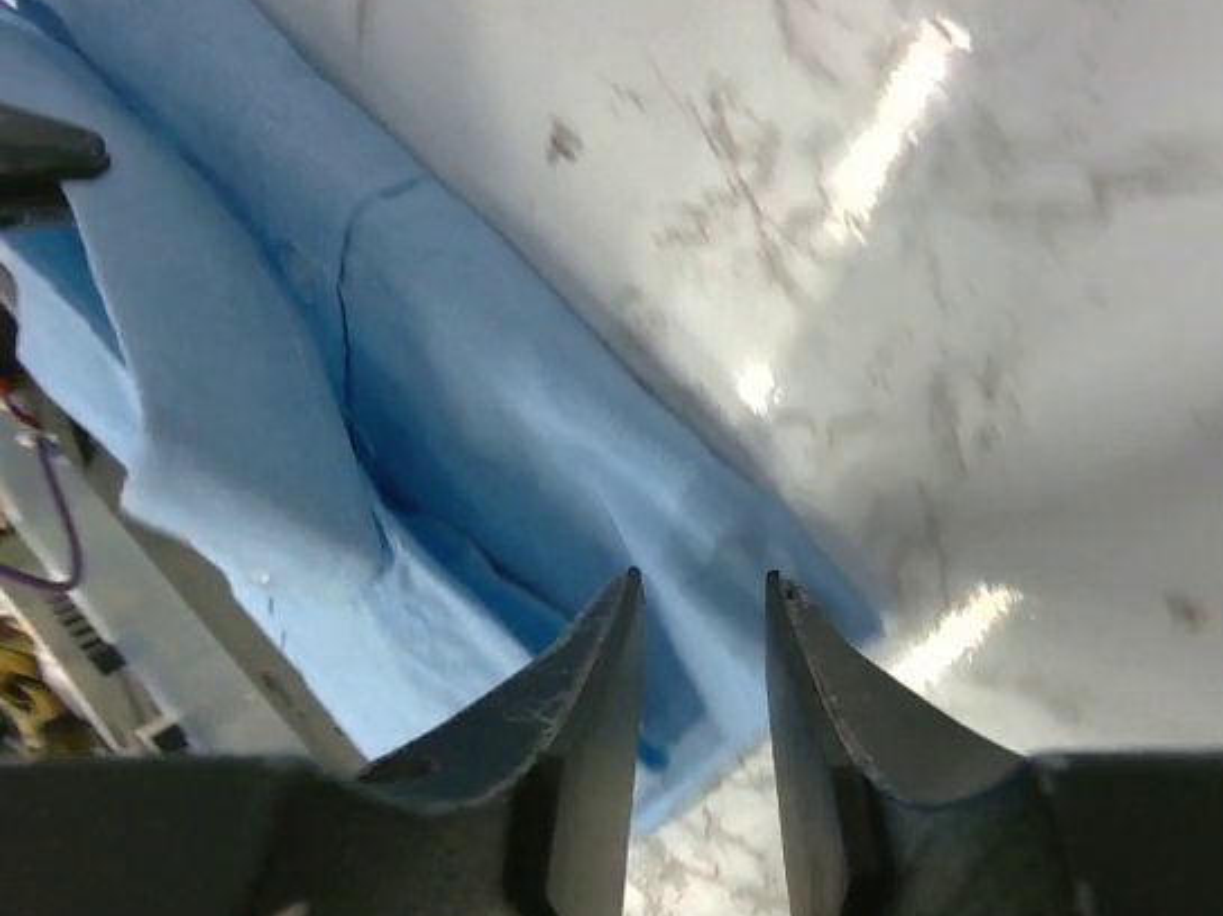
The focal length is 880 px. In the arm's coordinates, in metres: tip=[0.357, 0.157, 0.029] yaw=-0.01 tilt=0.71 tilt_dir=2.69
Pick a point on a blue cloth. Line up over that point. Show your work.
Blue cloth: pixel (277, 369)
Spot straight below the gripper: (734, 573)
Gap right in the image ~ -0.082 m
Gap up in the image ~ 0.027 m
Image right, in the arm's axes = (cos(yaw), sin(yaw)) = (cos(-0.01), sin(-0.01)) = (1.000, -0.010)
Image up, in the arm's axes = (-sin(yaw), cos(yaw)) = (0.010, 1.000)
Move = gap right * image right + gap up * image up = -0.082 * (1.000, -0.010) + 0.027 * (0.010, 1.000) = (-0.082, 0.028) m
New position = tip + move = (0.357, 0.157) + (-0.082, 0.028) = (0.275, 0.185) m
Length of the move = sqrt((-0.082)**2 + 0.028**2) = 0.087 m
Lined up to begin with (within 0.02 m)? 0.087 >= 0.02, so no
